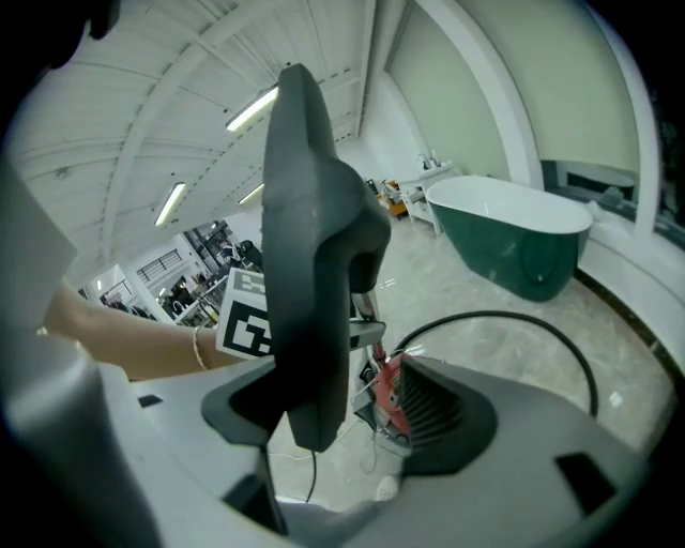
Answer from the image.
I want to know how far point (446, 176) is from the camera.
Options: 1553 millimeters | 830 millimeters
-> 1553 millimeters
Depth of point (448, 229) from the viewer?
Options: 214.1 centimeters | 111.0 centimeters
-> 111.0 centimeters
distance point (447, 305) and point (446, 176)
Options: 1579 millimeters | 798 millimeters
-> 1579 millimeters
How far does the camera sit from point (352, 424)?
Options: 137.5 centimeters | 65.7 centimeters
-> 65.7 centimeters
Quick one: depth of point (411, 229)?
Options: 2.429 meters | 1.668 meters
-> 2.429 meters
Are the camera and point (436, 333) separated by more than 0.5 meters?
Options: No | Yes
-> Yes
